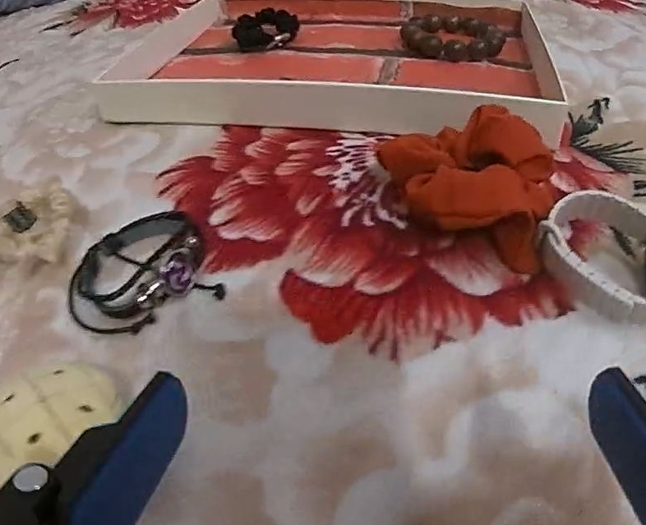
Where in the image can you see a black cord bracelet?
[136,269]

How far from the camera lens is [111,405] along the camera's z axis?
0.156m

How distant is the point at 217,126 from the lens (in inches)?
13.11

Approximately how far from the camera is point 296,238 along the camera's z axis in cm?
24.7

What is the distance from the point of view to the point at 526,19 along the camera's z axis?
408mm

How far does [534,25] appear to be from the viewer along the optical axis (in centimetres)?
37.2

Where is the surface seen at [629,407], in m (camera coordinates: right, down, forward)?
(0.062, 0.031, 0.088)

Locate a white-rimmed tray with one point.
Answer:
[334,112]

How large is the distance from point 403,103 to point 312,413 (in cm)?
19.2

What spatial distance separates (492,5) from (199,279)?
0.399 m

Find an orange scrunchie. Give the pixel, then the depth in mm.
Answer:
(470, 177), 215 mm

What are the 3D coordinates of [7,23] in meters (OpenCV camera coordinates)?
(-0.590, -0.412, 0.715)

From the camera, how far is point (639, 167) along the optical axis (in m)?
0.271

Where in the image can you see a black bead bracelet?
(263, 28)

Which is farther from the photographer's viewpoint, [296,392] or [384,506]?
[296,392]

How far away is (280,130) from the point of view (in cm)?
32.2

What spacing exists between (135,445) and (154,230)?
177mm

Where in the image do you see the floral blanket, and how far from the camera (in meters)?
(466, 508), 0.144 meters

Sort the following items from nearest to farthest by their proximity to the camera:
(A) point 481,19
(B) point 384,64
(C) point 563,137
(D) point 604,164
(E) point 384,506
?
(E) point 384,506, (D) point 604,164, (C) point 563,137, (B) point 384,64, (A) point 481,19

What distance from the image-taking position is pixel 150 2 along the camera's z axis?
0.606 m

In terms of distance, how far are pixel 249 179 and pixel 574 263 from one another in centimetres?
17.6

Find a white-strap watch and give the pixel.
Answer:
[626,266]

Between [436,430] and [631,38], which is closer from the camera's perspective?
[436,430]
